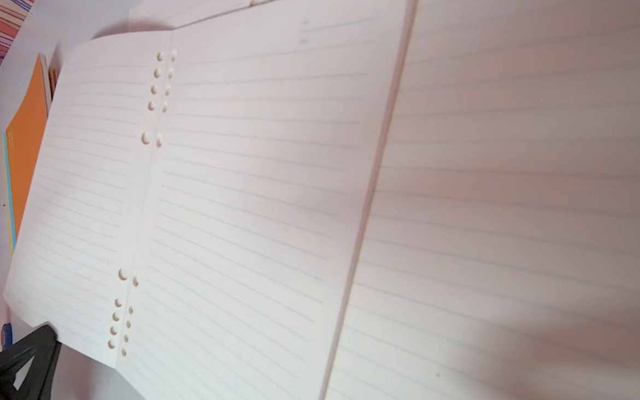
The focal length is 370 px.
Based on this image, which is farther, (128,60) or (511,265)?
(128,60)

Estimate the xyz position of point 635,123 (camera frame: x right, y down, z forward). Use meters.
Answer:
(0.072, -0.015, 0.107)

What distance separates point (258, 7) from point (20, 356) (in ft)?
0.91

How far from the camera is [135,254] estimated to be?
232 mm

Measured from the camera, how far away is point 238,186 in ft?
0.60

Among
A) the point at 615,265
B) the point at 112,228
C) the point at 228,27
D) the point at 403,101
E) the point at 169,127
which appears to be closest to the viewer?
the point at 615,265

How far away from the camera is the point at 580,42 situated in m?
0.12

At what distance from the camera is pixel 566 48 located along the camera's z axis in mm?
116

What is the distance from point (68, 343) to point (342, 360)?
23.3 centimetres

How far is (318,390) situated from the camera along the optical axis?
0.15m

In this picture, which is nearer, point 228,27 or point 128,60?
point 228,27

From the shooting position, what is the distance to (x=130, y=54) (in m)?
0.26

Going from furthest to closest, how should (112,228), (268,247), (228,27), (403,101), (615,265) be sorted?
(112,228)
(228,27)
(268,247)
(403,101)
(615,265)

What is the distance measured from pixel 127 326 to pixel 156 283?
0.163ft

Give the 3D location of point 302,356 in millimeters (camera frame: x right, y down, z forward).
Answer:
(-8, 62, 152)

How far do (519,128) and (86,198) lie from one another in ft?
0.92

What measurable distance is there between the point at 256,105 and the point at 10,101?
0.60m

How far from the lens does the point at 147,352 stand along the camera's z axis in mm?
218

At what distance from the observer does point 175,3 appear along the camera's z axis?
9.24 inches

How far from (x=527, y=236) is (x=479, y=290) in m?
0.02

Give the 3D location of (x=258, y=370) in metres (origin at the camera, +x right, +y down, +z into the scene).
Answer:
(-0.029, 0.075, 0.164)

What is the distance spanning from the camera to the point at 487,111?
0.12 m

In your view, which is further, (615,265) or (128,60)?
(128,60)
